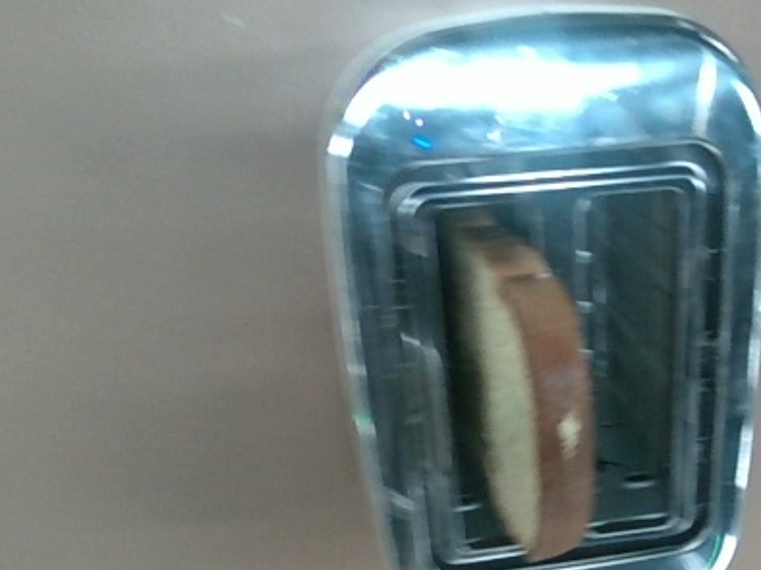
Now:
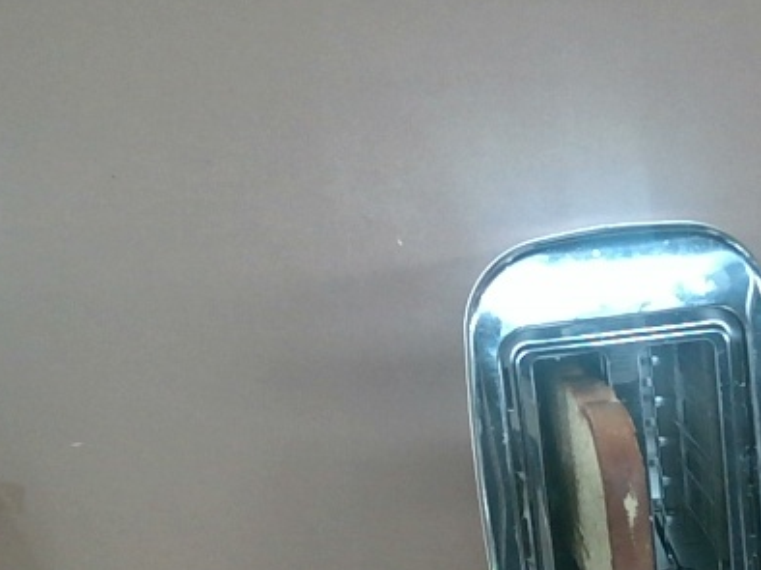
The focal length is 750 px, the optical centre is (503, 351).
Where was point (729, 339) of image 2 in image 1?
[703, 189]
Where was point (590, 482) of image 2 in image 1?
[509, 386]
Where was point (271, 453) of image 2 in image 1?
[72, 307]
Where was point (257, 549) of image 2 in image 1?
[67, 426]
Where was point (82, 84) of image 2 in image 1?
out of view
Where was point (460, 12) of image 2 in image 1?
out of view
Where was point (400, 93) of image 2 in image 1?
out of view
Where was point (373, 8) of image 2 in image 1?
out of view
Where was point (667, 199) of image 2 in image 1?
out of view
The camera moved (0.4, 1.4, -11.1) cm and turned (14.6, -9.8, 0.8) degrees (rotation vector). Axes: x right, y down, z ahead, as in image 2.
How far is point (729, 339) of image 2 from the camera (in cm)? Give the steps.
Match in image 1: (703, 189)
Lens distortion: small
Corrected for the turn = (703, 189) rotated by (-14.6, 9.8, -0.8) degrees = (841, 375)
Disparity in x = 841 - 729 = 112 px
Pixels from centre = 841 - 503 = 338 px
Depth = (focal length × move right - pixels from centre × move ahead) / disparity = (750 × 0.4 - 338 × (-11.1)) / 112 = (300 - (-3751.8)) / 112 = 4051.8 / 112 = 36.2 cm
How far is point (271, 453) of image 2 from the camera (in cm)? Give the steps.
Match in image 1: (72, 307)
Lens distortion: small
Corrected for the turn = (72, 307) rotated by (-14.6, 9.8, -0.8) degrees = (224, 501)
Disparity in y = 501 - 453 = 48 px
Pixels from centre = 501 - 351 = 150 px
Depth = (focal length × move down - pixels from centre × move ahead) / disparity = (750 × 1.4 - 150 × (-11.1)) / 48 = (1050 - (-1665)) / 48 = 2715 / 48 = 56.6 cm
